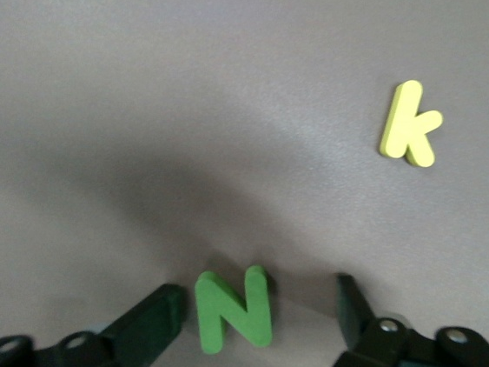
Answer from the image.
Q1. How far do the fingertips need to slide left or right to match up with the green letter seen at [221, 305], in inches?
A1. 0.5 inches to the left to line up with the green letter seen at [221, 305].

